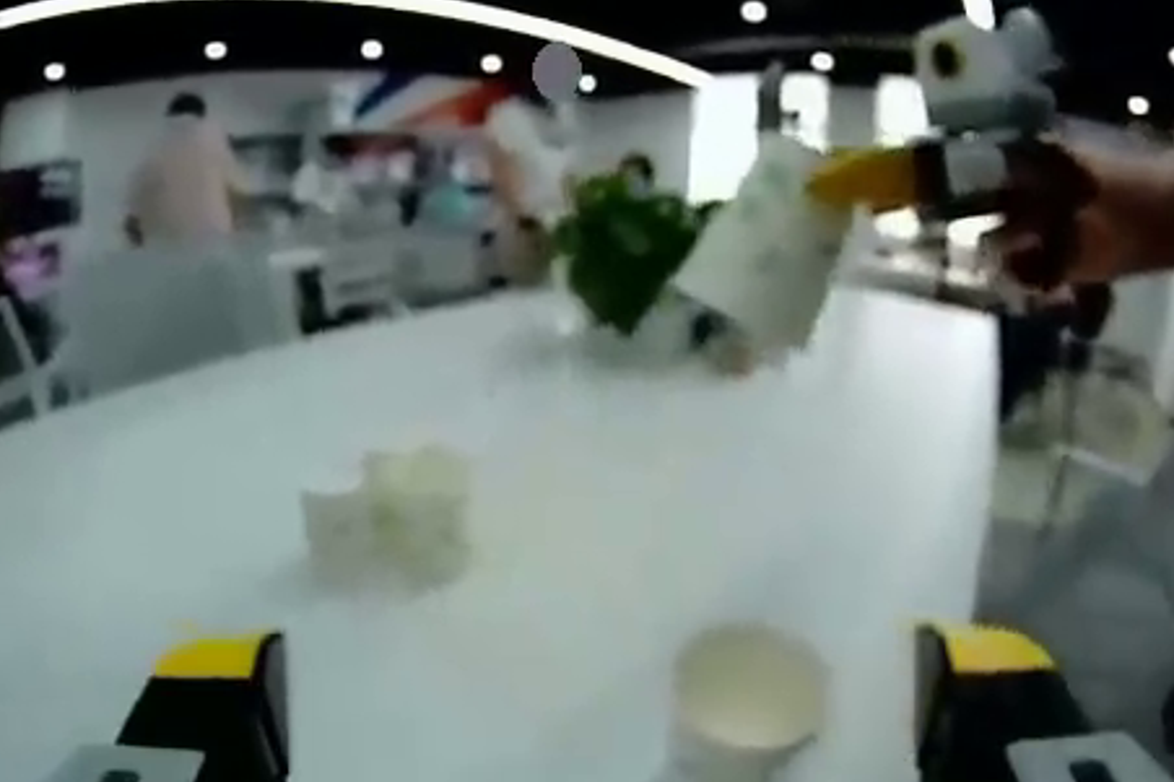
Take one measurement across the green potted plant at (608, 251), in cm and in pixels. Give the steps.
True span ≈ 22.1 cm
Endpoints: (578, 294), (656, 187)
Apparent span = sqrt((656 - 578)^2 + (294 - 187)^2) = 132 px
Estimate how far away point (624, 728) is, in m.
0.27
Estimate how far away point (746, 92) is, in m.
5.16
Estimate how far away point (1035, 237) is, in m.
0.21
